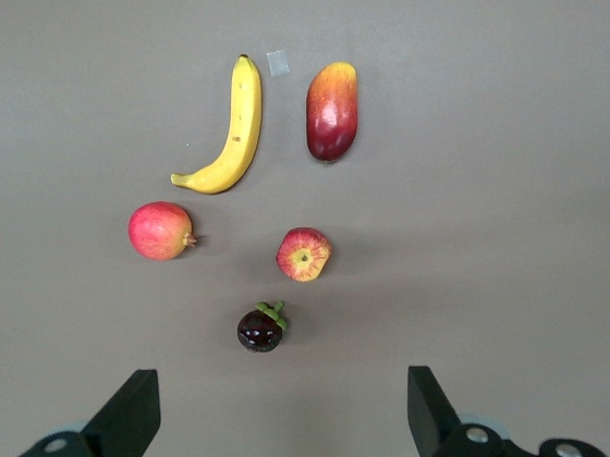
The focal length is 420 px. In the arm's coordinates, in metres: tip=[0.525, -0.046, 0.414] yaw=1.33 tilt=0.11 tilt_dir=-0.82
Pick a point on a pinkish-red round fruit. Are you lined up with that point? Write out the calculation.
Pinkish-red round fruit: pixel (160, 232)
Spot straight below the gripper: (323, 208)
Offset right in the picture ~ -0.200 m
Offset up in the picture ~ -0.016 m
Picture right, in the arm's axes = (cos(yaw), sin(yaw)) = (cos(1.33), sin(1.33)) = (0.238, 0.971)
Picture up, in the arm's axes = (-sin(yaw), cos(yaw)) = (-0.971, 0.238)
Move = offset right * picture right + offset up * picture up = -0.200 * (0.238, 0.971) + (-0.016) * (-0.971, 0.238) = (-0.032, -0.198) m
Goal = tip + move = (0.525, -0.046) + (-0.032, -0.198) = (0.493, -0.244) m
Distance to move = sqrt((-0.032)**2 + (-0.198)**2) = 0.201 m
Lined up (within 0.02 m)? 0.201 >= 0.02, so no
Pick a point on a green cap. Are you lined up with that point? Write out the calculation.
Green cap: pixel (270, 313)
Spot straight below the gripper: (323, 208)
Offset right in the picture ~ -0.072 m
Offset up in the picture ~ -0.136 m
Picture right, in the arm's axes = (cos(yaw), sin(yaw)) = (cos(1.33), sin(1.33)) = (0.238, 0.971)
Picture up, in the arm's axes = (-sin(yaw), cos(yaw)) = (-0.971, 0.238)
Move = offset right * picture right + offset up * picture up = -0.072 * (0.238, 0.971) + (-0.136) * (-0.971, 0.238) = (0.115, -0.102) m
Goal = tip + move = (0.525, -0.046) + (0.115, -0.102) = (0.640, -0.148) m
Distance to move = sqrt(0.115**2 + (-0.102)**2) = 0.154 m
Lined up (within 0.02 m)? 0.154 >= 0.02, so no
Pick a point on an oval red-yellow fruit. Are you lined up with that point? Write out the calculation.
Oval red-yellow fruit: pixel (331, 111)
Spot straight below the gripper: (323, 208)
Offset right in the picture ~ 0.013 m
Offset up in the picture ~ 0.126 m
Picture right, in the arm's axes = (cos(yaw), sin(yaw)) = (cos(1.33), sin(1.33)) = (0.238, 0.971)
Picture up, in the arm's axes = (-sin(yaw), cos(yaw)) = (-0.971, 0.238)
Move = offset right * picture right + offset up * picture up = 0.013 * (0.238, 0.971) + 0.126 * (-0.971, 0.238) = (-0.119, 0.043) m
Goal = tip + move = (0.525, -0.046) + (-0.119, 0.043) = (0.406, -0.003) m
Distance to move = sqrt((-0.119)**2 + 0.043**2) = 0.127 m
Lined up (within 0.02 m)? 0.127 >= 0.02, so no
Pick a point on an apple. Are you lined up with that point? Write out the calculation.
Apple: pixel (304, 255)
Spot straight below the gripper: (323, 208)
Offset right in the picture ~ -0.022 m
Offset up in the picture ~ -0.049 m
Picture right, in the arm's axes = (cos(yaw), sin(yaw)) = (cos(1.33), sin(1.33)) = (0.238, 0.971)
Picture up, in the arm's axes = (-sin(yaw), cos(yaw)) = (-0.971, 0.238)
Move = offset right * picture right + offset up * picture up = -0.022 * (0.238, 0.971) + (-0.049) * (-0.971, 0.238) = (0.042, -0.033) m
Goal = tip + move = (0.525, -0.046) + (0.042, -0.033) = (0.567, -0.079) m
Distance to move = sqrt(0.042**2 + (-0.033)**2) = 0.053 m
Lined up (within 0.02 m)? 0.053 >= 0.02, so no
